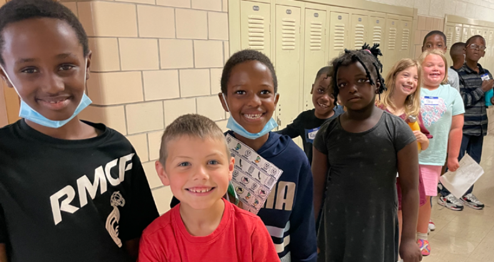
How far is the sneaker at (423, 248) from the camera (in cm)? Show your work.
Opposite edges: (421, 238), (427, 255)
Physical span across the line of sight ≈ 14.3 cm
Span in the image = √((427 − 421)² + (255 − 238)²) = 18 px
Focal length ≈ 320 px
Depth = focal length × physical span ÷ span in the image = 320 × 14.3 ÷ 18 = 254.2 cm
